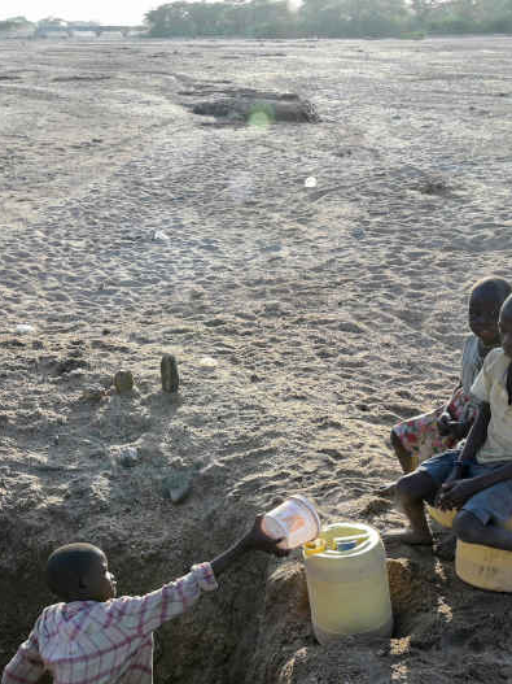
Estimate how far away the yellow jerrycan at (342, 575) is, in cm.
265.0
